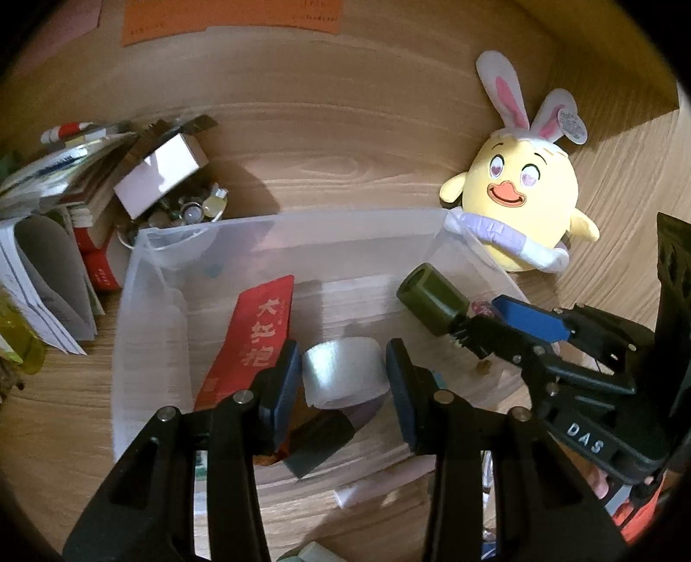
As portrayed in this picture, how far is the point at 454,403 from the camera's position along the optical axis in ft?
0.245

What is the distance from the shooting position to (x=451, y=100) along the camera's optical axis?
0.250 metres

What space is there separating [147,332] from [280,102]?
0.227m

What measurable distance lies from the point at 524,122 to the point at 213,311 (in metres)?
0.402

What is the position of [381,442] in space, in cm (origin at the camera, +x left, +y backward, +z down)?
(-2.5, -15.4, 10.9)

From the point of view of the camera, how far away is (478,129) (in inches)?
11.31

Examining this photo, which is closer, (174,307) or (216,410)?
(216,410)

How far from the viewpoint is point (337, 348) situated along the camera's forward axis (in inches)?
4.43

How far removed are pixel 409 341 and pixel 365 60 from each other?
27.2 centimetres

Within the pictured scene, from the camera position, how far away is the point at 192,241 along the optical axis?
159 mm

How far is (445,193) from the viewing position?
13.29 inches

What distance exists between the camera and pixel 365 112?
243mm

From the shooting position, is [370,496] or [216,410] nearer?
[216,410]

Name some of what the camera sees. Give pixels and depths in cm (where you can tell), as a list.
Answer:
- clear plastic bin (130, 311)
- white tape roll (343, 374): 10.7 cm
- red packet (255, 333): 16.2 cm
- dark green cylinder (430, 303): 20.4 cm

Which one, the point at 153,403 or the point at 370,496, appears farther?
the point at 370,496

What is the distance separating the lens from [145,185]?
15.2cm

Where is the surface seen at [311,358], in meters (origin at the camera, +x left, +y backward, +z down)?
(0.015, -0.114, 0.035)

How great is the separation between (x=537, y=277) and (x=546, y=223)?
0.136 m
